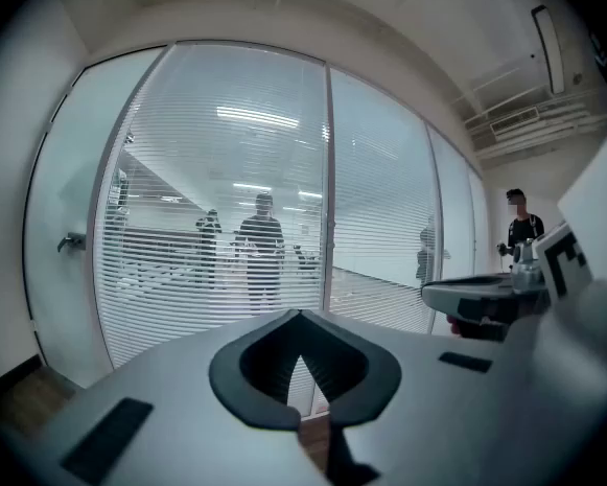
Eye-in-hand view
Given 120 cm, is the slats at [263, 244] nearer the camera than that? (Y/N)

Y.

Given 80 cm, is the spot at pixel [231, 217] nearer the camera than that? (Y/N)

Y.

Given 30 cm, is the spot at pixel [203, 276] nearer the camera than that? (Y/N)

N.

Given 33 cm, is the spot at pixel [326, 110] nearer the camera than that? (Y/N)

N.

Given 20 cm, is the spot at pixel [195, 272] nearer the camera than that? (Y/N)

N.

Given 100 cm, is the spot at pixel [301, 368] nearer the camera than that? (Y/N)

Y.

